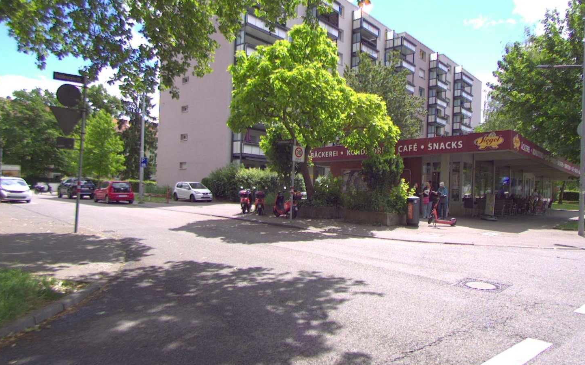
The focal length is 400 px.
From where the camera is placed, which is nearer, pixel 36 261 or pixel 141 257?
pixel 36 261

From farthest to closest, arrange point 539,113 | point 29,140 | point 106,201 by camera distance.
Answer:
1. point 29,140
2. point 106,201
3. point 539,113

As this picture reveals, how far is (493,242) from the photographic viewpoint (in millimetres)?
11290

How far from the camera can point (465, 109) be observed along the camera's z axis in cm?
6843

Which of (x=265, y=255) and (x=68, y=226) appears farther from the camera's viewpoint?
(x=68, y=226)

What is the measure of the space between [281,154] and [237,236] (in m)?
9.51

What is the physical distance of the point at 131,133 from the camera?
73103 mm

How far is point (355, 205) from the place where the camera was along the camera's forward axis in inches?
623

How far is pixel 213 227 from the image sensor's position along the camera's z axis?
44.8ft

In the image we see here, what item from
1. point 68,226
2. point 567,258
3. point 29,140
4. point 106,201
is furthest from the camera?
point 29,140

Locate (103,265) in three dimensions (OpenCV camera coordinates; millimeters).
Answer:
(-3485, 1468, 7483)

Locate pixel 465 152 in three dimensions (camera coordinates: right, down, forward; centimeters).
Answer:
(876, -148, 2018)

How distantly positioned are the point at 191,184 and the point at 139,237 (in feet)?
71.9

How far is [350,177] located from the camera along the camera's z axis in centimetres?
2459

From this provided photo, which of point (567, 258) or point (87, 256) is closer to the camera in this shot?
point (87, 256)

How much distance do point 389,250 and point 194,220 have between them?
28.4 feet

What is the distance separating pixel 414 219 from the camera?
14.9m

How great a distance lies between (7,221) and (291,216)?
1000 cm

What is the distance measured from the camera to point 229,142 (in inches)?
1415

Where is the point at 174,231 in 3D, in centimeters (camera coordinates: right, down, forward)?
(-364, 147, 1252)

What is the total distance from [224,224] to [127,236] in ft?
13.0

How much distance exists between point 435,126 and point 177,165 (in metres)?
40.5

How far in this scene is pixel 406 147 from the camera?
19186 millimetres
